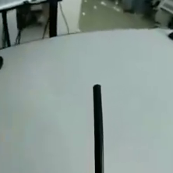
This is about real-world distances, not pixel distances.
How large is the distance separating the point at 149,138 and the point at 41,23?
2.431m

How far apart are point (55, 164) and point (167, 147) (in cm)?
22.7

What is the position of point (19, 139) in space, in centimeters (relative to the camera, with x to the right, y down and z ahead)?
(-12.4, 9.4, 27.5)

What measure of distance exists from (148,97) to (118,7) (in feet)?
11.643

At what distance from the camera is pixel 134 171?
256 mm

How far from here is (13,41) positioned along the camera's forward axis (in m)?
1.785

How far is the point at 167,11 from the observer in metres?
2.306

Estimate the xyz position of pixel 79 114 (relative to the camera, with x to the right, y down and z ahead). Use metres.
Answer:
(-0.015, 0.058, 0.332)

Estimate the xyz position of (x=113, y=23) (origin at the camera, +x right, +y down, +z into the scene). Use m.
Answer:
(0.451, -1.109, 2.685)

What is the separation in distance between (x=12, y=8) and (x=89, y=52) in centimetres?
27.8

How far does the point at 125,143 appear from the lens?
0.296 m

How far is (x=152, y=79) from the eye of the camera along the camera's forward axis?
17.93 inches

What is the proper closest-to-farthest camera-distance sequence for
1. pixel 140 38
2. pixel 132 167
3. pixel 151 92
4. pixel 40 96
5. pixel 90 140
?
pixel 132 167 < pixel 90 140 < pixel 40 96 < pixel 151 92 < pixel 140 38

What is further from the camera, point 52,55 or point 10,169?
point 52,55

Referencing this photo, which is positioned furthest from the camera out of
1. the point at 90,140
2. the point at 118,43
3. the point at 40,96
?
the point at 118,43

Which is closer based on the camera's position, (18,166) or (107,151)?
(18,166)

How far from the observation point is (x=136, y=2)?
9.693 ft

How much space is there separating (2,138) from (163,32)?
83.0 centimetres

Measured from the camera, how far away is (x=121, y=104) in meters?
0.369

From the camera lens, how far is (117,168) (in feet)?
0.847

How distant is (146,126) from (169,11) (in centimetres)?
265.3

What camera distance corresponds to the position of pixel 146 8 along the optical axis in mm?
2984

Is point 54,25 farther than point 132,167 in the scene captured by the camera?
Yes
